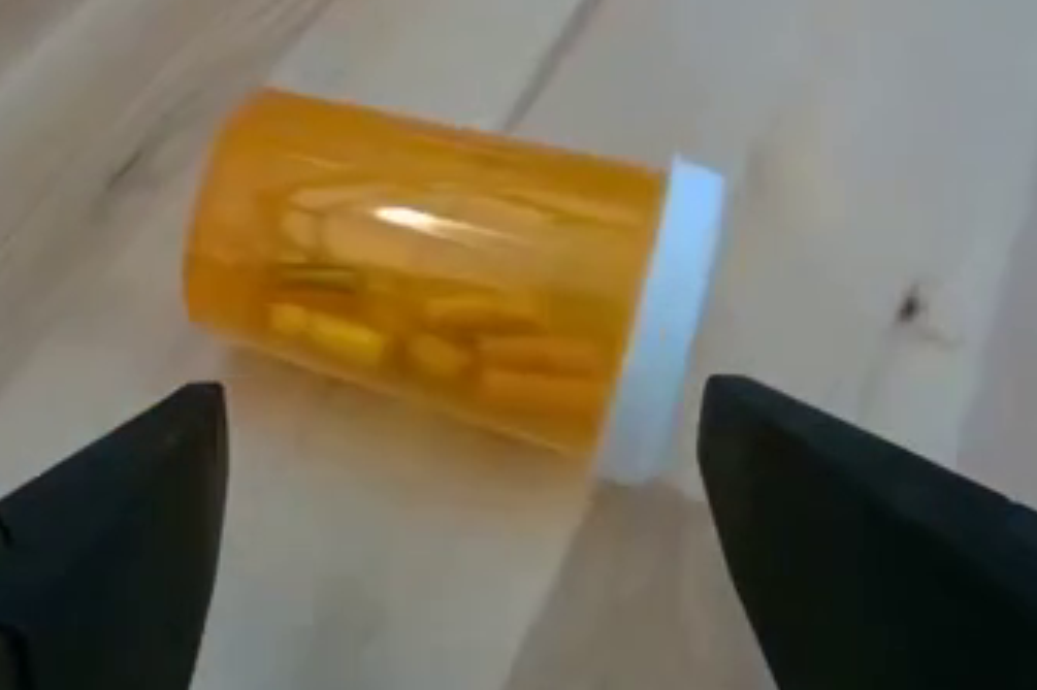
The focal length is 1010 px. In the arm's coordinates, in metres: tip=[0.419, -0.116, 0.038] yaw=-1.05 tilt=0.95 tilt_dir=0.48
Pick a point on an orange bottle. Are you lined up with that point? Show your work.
Orange bottle: pixel (441, 289)
Spot straight below the gripper: (427, 551)
Offset right in the picture ≈ 0.000 m
Offset up in the picture ≈ 0.023 m
Picture right, in the arm's axes = (cos(yaw), sin(yaw)) = (cos(-1.05), sin(-1.05)) = (0.498, -0.867)
Picture up, in the arm's axes = (-sin(yaw), cos(yaw)) = (0.867, 0.498)
Move = offset right × picture right + offset up × picture up = 0.000 × (0.498, -0.867) + 0.023 × (0.867, 0.498) = (0.020, 0.011) m
New position = tip + move = (0.419, -0.116) + (0.020, 0.011) = (0.439, -0.105) m
Length of the move = √(0.020² + 0.011²) = 0.023 m
Lined up (within 0.02 m)? 0.023 ≥ 0.02, so no
